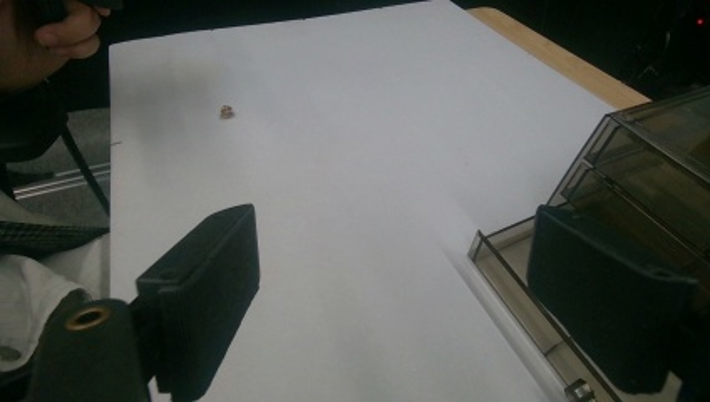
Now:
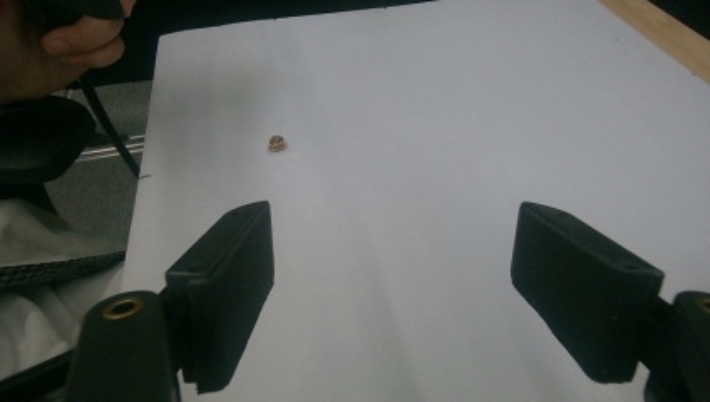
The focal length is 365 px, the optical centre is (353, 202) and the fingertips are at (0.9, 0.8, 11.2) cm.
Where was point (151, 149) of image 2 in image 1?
[120, 125]
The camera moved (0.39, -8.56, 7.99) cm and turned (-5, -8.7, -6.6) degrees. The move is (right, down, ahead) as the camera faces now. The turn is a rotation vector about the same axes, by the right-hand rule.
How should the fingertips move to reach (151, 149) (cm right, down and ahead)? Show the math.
Same point in image 1: (120, 125)
Lens distortion: small
With the camera's turn undone = (120, 125) rotated by (5, 8.7, 6.6) degrees = (198, 76)
Shift in y = 76 - 149 = -73 px
Pixels from centre = 76 - 202 = -126 px
Depth = (focal length * move down - pixels from centre * move ahead) / shift = (365 * (-8.56) - (-126) * 7.99) / (-73) = (-3124.4 - (-1006.74)) / (-73) = -2117.66 / (-73) = 29.0 cm
Right of the camera ~ -16.3 cm
Down from the camera ~ -4.2 cm
From the fingertips = (right, down, depth) - fingertips = (-16.3, -4.2, 29.0) - (0.9, 0.8, 11.2) = (-17.2, -5.0, 17.8) cm
Between the fingers? no
